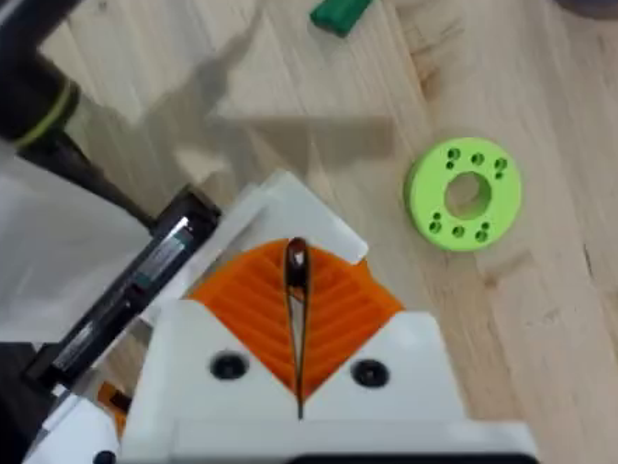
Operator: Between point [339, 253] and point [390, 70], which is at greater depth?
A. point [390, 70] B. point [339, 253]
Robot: A.
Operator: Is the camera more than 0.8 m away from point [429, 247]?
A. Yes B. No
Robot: B.
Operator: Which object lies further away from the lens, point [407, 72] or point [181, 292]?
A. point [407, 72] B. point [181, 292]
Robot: A.
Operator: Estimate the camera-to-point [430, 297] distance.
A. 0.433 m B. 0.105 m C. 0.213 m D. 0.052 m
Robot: A.
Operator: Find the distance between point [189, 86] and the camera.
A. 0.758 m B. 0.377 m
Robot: B.
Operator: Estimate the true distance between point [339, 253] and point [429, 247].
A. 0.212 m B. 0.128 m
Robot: A.
